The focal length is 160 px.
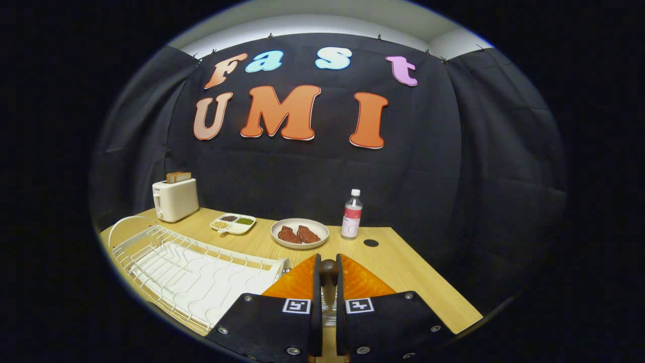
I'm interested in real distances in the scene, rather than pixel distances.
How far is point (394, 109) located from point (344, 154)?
0.347 m

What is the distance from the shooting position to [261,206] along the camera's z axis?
68.2 centimetres

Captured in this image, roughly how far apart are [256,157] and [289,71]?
1.684 ft

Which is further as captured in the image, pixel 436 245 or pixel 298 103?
pixel 436 245

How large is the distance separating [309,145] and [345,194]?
0.896 ft

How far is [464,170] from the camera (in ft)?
1.994

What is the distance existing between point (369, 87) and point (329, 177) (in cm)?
51.6

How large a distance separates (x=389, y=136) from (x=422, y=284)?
0.635 metres

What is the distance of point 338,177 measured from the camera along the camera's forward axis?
0.669 meters

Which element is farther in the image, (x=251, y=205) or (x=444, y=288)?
(x=251, y=205)

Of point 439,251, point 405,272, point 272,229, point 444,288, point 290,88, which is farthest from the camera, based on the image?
point 439,251

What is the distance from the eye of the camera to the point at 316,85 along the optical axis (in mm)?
598

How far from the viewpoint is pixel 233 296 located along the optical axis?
0.192 meters

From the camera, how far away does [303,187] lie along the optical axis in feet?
2.206

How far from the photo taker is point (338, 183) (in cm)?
67.3

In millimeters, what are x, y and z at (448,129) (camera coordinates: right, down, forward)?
(629, -345, 631)

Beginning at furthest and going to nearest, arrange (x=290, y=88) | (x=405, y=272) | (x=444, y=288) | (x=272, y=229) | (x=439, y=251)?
(x=439, y=251)
(x=290, y=88)
(x=272, y=229)
(x=405, y=272)
(x=444, y=288)

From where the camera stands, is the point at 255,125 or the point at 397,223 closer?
the point at 255,125

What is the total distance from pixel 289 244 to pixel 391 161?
21.46 inches

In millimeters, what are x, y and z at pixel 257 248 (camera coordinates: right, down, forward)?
(-191, 192, 397)

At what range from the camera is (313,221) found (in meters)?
0.603

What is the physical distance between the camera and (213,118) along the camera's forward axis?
2.005 ft

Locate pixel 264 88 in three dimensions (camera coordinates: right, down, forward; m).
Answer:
(-0.287, -0.526, 0.593)
